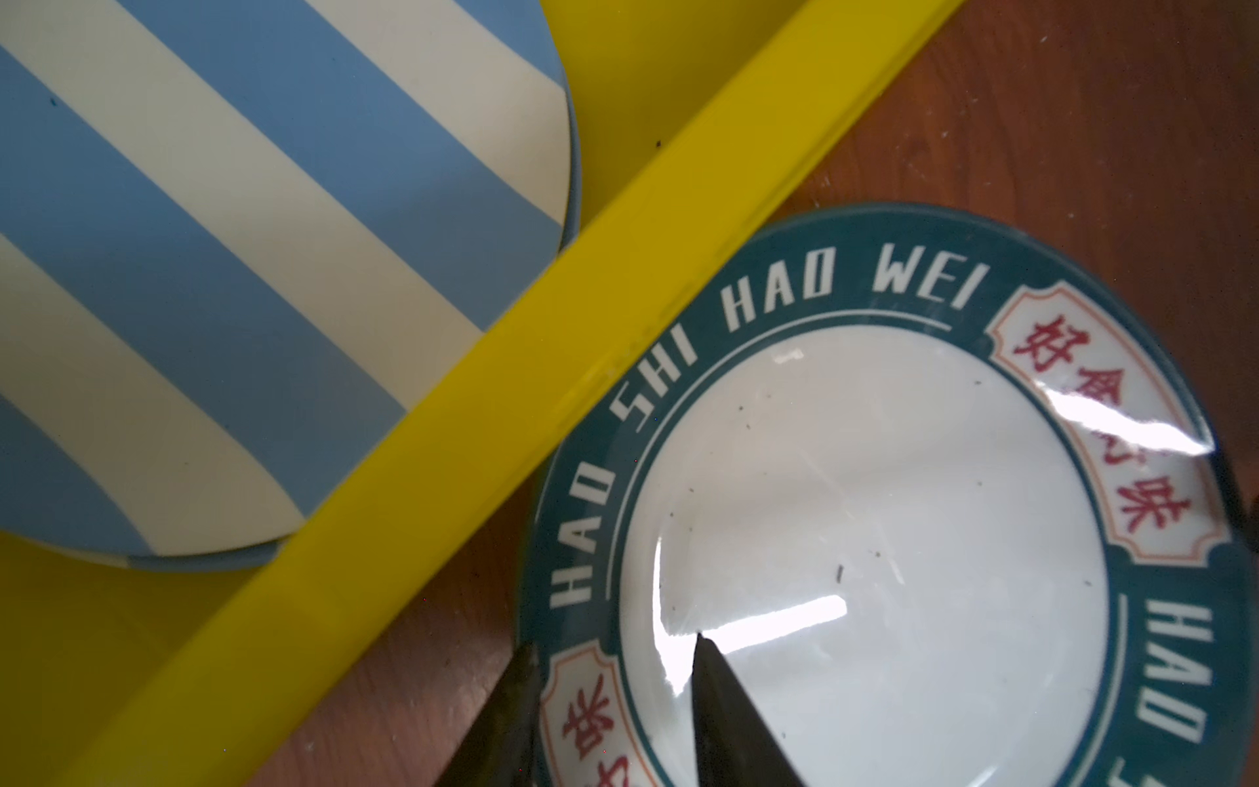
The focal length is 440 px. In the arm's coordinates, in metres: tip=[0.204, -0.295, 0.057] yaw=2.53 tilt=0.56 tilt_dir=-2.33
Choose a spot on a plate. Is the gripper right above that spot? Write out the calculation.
Plate: pixel (898, 477)
Where the gripper would land: (605, 612)
Gap right in the image ~ 0.091 m
Gap up in the image ~ 0.034 m
Image right, in the arm's axes = (cos(yaw), sin(yaw)) = (cos(2.53), sin(2.53)) = (-0.819, 0.574)
Image up, in the arm's axes = (-sin(yaw), cos(yaw)) = (-0.574, -0.819)
Move = gap right * image right + gap up * image up = 0.091 * (-0.819, 0.574) + 0.034 * (-0.574, -0.819) = (-0.094, 0.024) m
Target = tip + move = (0.204, -0.295) + (-0.094, 0.024) = (0.110, -0.271) m
Distance to move = sqrt((-0.094)**2 + 0.024**2) = 0.097 m
Lined up (within 0.02 m)? 0.097 >= 0.02, so no
